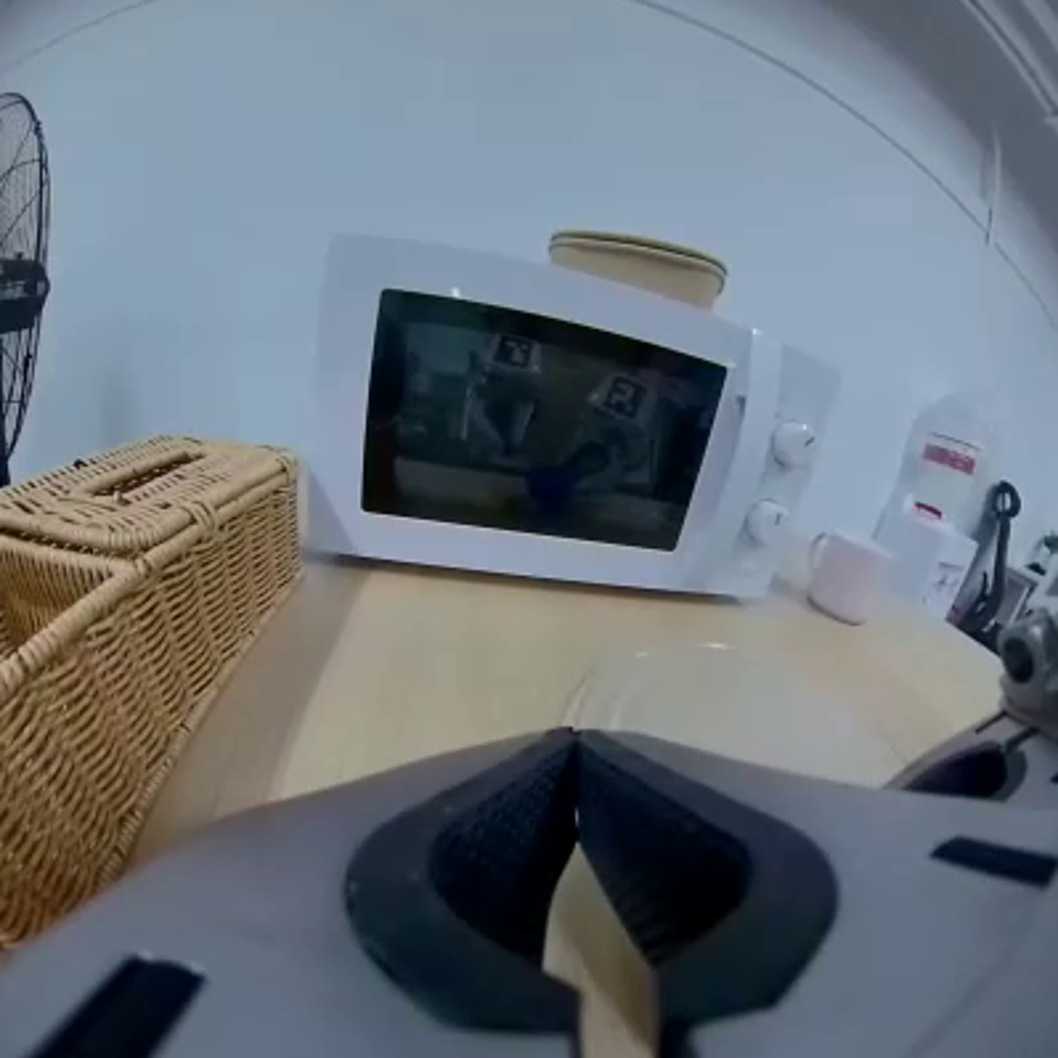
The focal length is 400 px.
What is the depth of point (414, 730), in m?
0.19
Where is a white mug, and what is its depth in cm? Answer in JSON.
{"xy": [847, 566], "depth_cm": 41.6}
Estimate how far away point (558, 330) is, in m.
0.28
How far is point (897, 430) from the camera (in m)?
1.20
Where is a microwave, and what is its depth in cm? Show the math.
Pixel: (523, 420)
Edge pixels: (549, 577), (587, 275)
Span in pixels = √((587 - 549)² + (577 - 275)²) = 304 px
Real span ≈ 24.3 cm
Distance from the camera = focal length × real span / span in pixels = 400 × 24.3 / 304 = 32.0 cm
